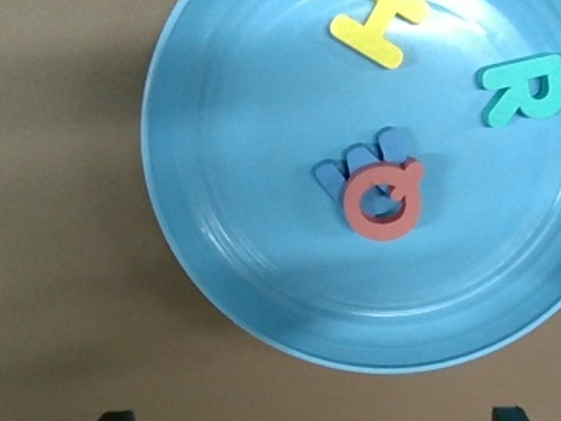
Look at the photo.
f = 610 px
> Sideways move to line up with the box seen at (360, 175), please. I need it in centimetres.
I can't find the box in this picture.
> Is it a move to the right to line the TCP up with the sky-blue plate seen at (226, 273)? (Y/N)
N
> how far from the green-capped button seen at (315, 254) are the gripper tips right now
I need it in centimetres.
I don't see a green-capped button.
